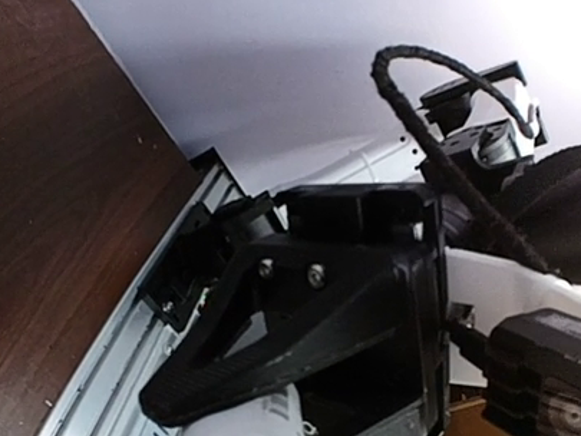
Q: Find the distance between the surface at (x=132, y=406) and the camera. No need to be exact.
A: 42 cm.
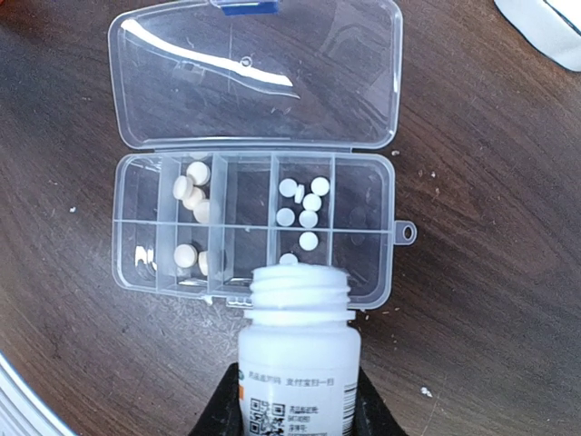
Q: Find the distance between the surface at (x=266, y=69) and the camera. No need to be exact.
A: 15 cm.
